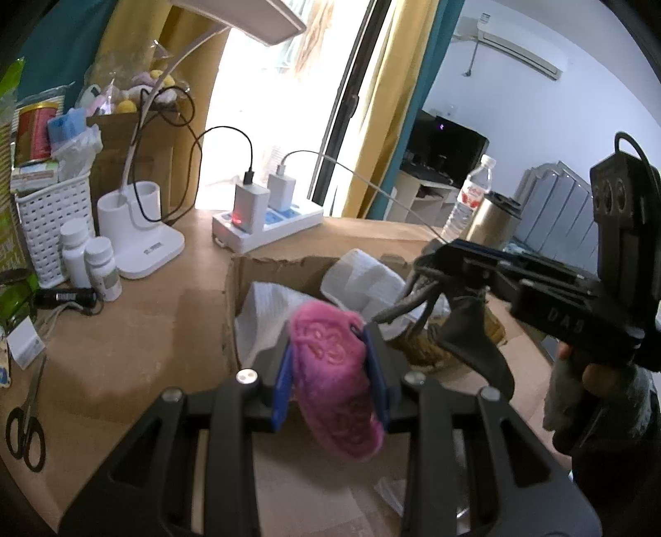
> I'm trying to tell which is farther from the camera, the open cardboard box at (231, 313) or the grey sock at (474, 342).
open cardboard box
> Would the surface at (319, 474) be more than 4 inches from the camera in this shot? Write 1 for yes and 0 for no.
1
> Given the surface at (177, 264) and the fuzzy pink slipper at (334, 383), return the one farther from the camera.
surface at (177, 264)
> How far away from the viewer does the surface at (331, 308) sit? Give it in inches. No need to be exact. Digits only.
4
> The surface at (501, 301) is how far from the camera? Give it in inches. No need to be exact. Digits only.
16
